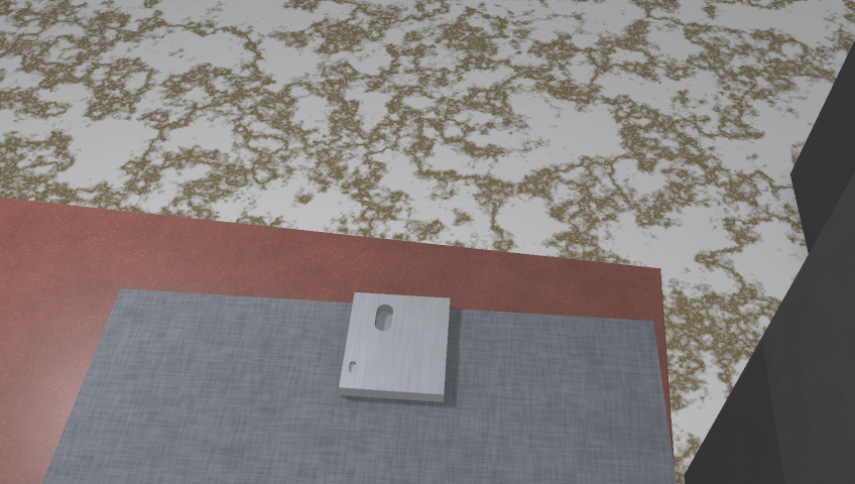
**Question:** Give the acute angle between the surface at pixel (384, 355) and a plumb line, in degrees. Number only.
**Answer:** 90

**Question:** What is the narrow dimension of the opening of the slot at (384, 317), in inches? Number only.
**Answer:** 0.8

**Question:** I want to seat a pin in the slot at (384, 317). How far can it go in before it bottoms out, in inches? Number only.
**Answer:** 0.6

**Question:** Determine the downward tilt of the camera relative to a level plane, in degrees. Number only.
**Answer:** 49

